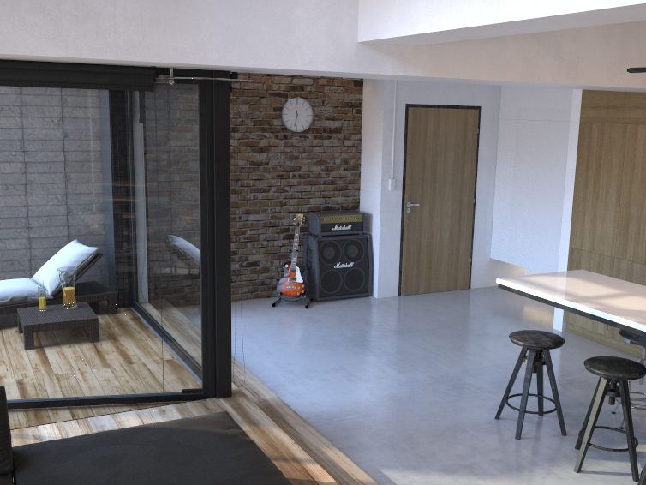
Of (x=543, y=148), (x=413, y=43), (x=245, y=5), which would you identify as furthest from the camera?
(x=543, y=148)

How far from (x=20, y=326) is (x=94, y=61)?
5.66 ft

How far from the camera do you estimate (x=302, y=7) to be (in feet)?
13.7

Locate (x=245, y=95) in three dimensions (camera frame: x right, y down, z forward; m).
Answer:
(-0.79, -1.50, 7.87)

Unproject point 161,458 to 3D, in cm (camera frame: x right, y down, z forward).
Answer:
(-68, 91, 321)

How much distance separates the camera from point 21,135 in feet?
14.7

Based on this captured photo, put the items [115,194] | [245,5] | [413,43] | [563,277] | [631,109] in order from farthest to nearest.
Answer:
[631,109] > [563,277] > [115,194] > [413,43] > [245,5]

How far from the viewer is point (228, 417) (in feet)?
12.2

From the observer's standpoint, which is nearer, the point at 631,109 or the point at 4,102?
the point at 4,102

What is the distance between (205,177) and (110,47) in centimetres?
109

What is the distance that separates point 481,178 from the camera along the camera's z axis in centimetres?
878

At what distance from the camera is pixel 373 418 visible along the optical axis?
5101 mm

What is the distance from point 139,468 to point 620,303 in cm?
306

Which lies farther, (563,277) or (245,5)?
(563,277)

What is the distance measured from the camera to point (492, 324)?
293 inches

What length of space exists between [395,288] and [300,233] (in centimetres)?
123

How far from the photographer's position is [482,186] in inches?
347

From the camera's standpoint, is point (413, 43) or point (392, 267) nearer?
point (413, 43)

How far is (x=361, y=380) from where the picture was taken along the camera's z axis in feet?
19.2

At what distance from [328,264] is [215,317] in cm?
348

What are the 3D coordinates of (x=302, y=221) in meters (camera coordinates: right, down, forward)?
(-0.23, -0.23, 8.27)

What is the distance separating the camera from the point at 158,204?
4.47 m

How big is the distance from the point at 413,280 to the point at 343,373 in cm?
280
